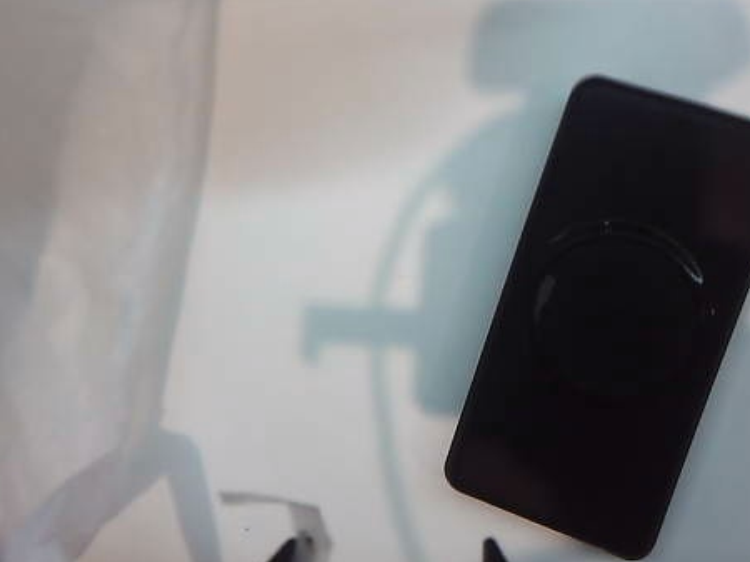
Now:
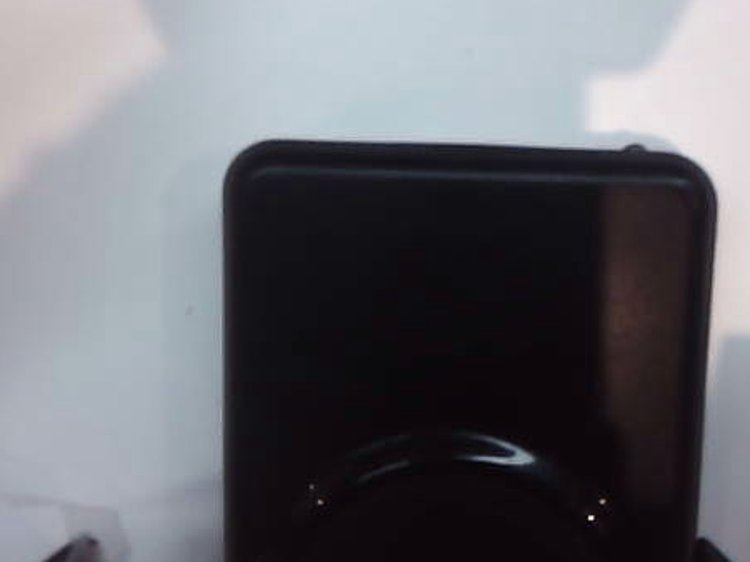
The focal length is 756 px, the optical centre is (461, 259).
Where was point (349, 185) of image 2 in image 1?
[620, 106]
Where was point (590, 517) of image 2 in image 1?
[684, 288]
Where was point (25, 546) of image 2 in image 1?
[395, 242]
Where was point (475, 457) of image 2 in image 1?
[639, 244]
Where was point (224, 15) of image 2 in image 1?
[577, 16]
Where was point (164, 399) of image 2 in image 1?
[486, 190]
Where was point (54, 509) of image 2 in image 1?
[415, 228]
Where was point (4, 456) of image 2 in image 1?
[401, 195]
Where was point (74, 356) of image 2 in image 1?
[451, 157]
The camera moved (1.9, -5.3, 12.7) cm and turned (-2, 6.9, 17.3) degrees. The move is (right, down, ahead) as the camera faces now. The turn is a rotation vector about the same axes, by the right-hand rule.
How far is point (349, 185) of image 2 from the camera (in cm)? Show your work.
In image 1: (620, 106)
Lens distortion: small
Corrected for the turn = (620, 106) rotated by (2, -6.9, -17.3) degrees = (473, 54)
Disparity in y = 54 - 185 = -131 px
Pixels from centre = 54 - 259 = -205 px
Depth = (focal length * move down - pixels from centre * move ahead) / disparity = (756 * (-5.3) - (-205) * 12.7) / (-131) = (-4006.8 - (-2603.5)) / (-131) = -1403.3 / (-131) = 10.7 cm
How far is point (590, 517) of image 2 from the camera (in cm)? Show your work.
In image 1: (684, 288)
Lens distortion: small
Corrected for the turn = (684, 288) rotated by (2, -6.9, -17.3) degrees = (584, 209)
Disparity in y = 209 - 517 = -308 px
Pixels from centre = 209 - 259 = -50 px
Depth = (focal length * move down - pixels from centre * move ahead) / disparity = (756 * (-5.3) - (-50) * 12.7) / (-308) = (-4006.8 - (-635)) / (-308) = -3371.8 / (-308) = 10.9 cm
